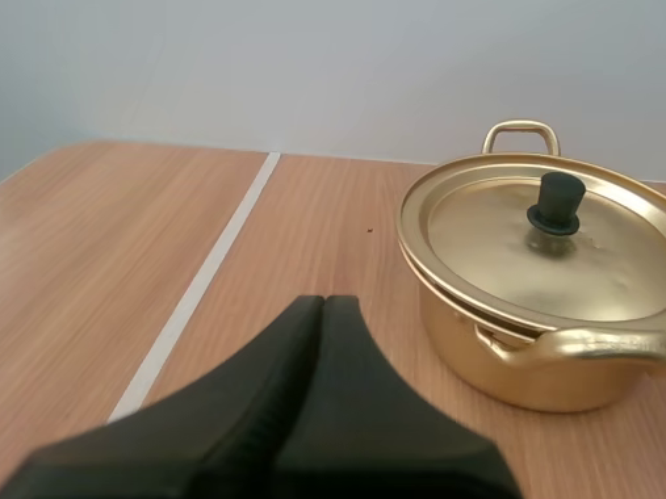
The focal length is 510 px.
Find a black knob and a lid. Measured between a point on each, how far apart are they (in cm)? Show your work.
Black knob: at (551, 216), depth: about 26.9 cm
Lid: at (579, 246), depth: about 26.2 cm
Gap across the image: about 2.0 cm
Depth gap = 26.9 - 26.2 = 0.7 cm
Total distance = sqrt(gap across the image^2 + depth gap^2) = sqrt(2.0^2 + 0.7^2) = 2.1 cm
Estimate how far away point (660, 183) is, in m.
0.48
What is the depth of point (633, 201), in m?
0.31
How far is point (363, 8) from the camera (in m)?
0.43
